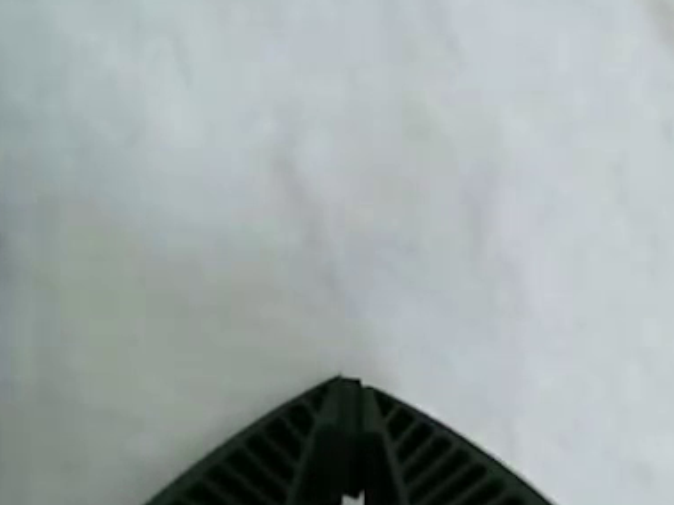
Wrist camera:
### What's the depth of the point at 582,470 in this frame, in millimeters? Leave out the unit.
121

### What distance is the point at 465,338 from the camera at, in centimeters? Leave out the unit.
12.0

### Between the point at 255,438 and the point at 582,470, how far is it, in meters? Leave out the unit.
0.051

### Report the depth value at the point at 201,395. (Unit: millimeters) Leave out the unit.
126

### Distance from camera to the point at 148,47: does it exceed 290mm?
no

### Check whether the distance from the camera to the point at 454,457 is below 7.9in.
yes

